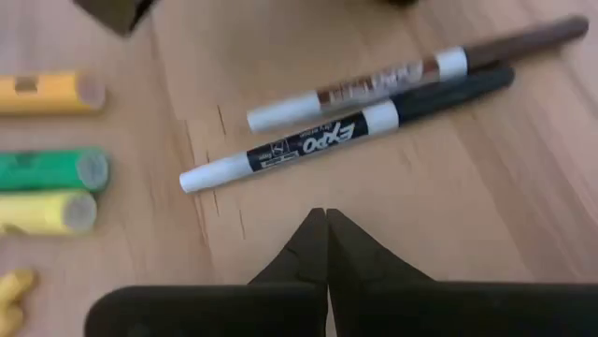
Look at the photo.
Q: To guide a person at the camera from the chunky green marker at 71,168 to the black cap at 439,96, do I say go left or right? Answer in JSON.
A: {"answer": "right"}
Q: If you reflected this image in a mirror held along its side edge, would the reflection show the black cap at 439,96 to the left or right of the chunky green marker at 71,168? Answer in JSON.
A: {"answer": "left"}
